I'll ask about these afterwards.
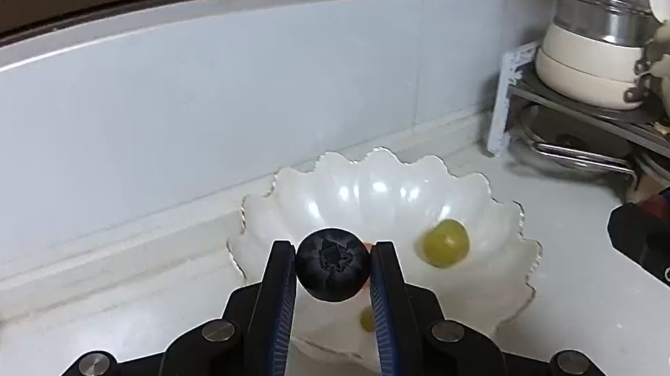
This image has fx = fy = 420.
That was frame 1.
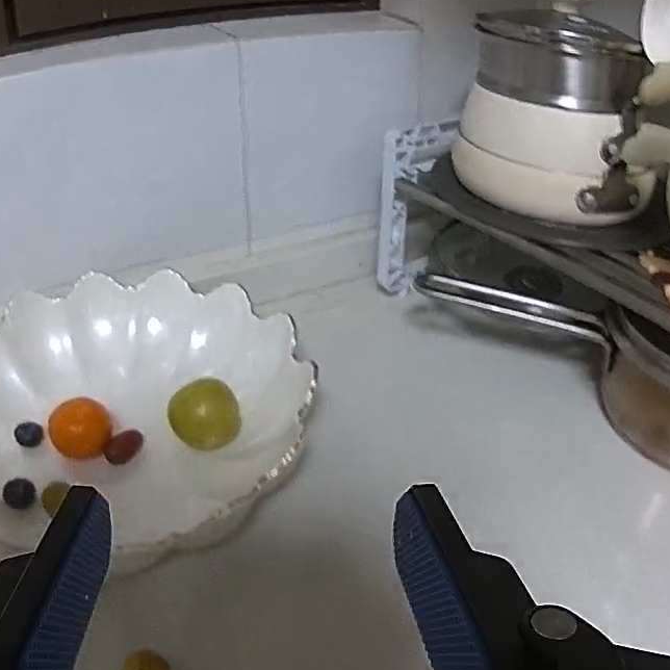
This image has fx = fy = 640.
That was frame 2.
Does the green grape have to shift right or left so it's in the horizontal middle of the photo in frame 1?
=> left
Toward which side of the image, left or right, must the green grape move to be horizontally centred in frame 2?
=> right
